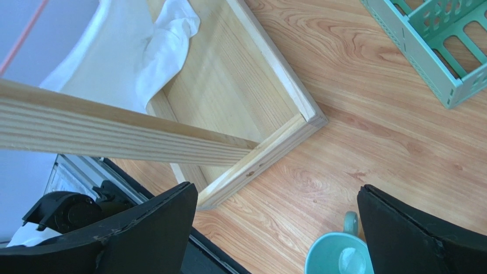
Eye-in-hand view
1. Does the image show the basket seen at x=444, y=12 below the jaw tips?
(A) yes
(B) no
(B) no
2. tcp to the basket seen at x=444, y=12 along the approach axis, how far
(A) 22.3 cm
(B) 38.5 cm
(A) 22.3 cm
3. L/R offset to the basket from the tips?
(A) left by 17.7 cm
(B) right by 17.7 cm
(B) right by 17.7 cm
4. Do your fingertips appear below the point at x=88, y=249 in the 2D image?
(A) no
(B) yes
(A) no
